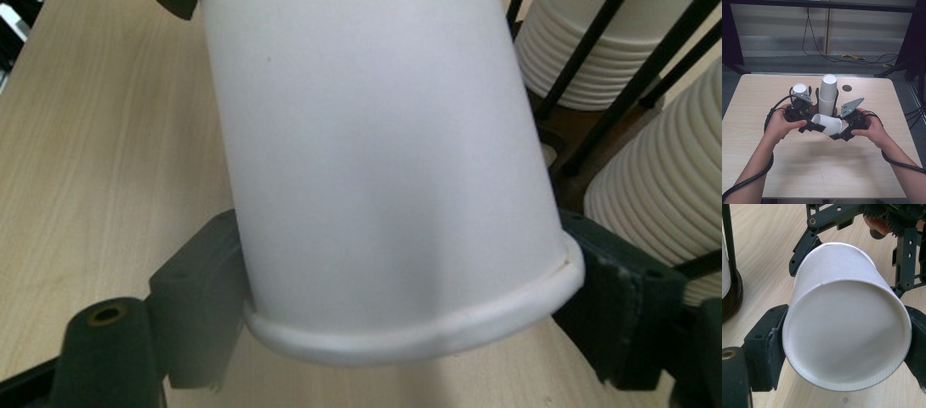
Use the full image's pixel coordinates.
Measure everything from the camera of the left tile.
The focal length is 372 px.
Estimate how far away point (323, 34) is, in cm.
6.2
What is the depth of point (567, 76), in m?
0.182
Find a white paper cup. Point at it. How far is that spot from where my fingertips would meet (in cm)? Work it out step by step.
Where the fingertips would meet: pixel (389, 225), depth ≈ 11.2 cm
White paper cup: pixel (375, 170), depth ≈ 6.2 cm
Forward = object depth - fingertip depth = 6.2 - 11.2 = -5.0 cm
Right of the fingertips ≈ -0.6 cm
Down from the fingertips ≈ -1.2 cm
Distance = √(forward² + right² + down²) = √((-5.0)² + (-0.6)² + (-1.2)²) = 5.2 cm
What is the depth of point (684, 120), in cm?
12.6
